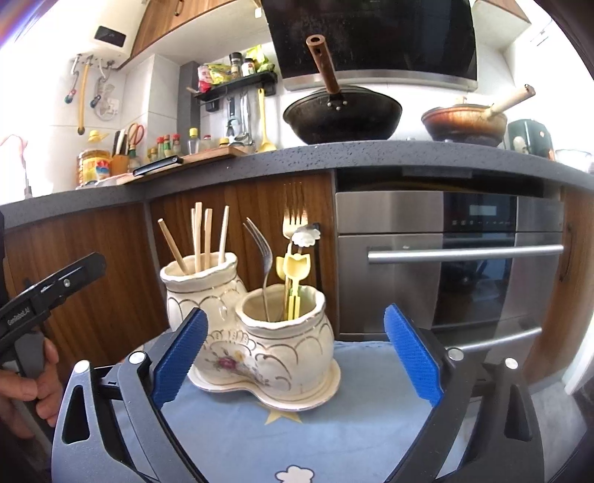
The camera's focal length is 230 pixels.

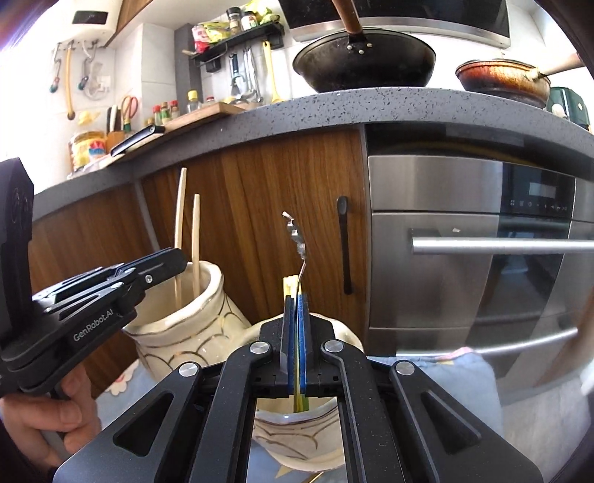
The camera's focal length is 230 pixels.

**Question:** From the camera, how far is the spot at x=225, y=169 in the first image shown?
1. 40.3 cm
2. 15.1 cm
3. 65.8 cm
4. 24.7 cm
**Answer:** 1

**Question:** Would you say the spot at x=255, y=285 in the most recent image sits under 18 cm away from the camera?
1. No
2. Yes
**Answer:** 1

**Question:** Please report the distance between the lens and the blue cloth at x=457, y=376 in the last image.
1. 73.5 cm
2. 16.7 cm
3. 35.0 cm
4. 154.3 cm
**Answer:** 2

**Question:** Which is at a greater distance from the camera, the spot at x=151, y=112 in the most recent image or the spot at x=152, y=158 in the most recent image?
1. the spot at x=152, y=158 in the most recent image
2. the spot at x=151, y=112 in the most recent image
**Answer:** 2

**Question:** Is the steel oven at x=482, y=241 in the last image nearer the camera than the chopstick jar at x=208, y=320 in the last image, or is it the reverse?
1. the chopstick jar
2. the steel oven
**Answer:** 1

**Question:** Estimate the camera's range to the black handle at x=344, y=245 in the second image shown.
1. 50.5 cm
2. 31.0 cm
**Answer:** 2

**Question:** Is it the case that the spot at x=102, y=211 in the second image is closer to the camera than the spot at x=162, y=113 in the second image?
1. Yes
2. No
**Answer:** 1

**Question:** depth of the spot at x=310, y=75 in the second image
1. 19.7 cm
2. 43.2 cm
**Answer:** 2

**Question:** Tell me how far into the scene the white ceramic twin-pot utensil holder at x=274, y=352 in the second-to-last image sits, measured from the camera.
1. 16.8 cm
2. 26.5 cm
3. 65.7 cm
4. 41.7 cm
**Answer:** 1

